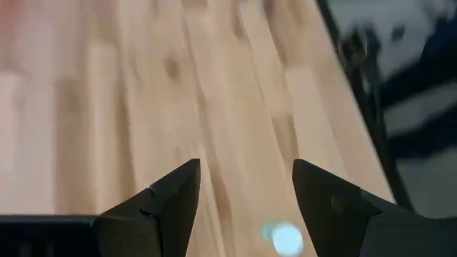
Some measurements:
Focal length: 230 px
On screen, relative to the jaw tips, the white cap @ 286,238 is lower.
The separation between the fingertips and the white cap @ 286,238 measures 211 mm.
